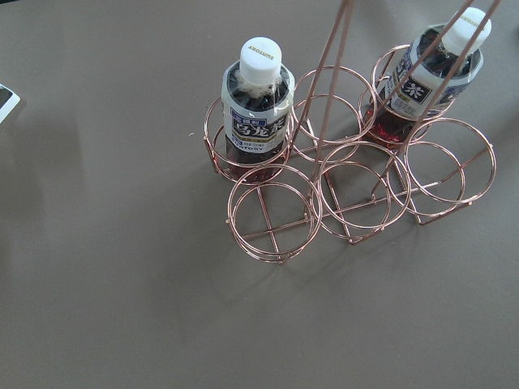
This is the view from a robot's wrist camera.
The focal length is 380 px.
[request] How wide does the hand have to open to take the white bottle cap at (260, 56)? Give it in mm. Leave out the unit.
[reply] 29
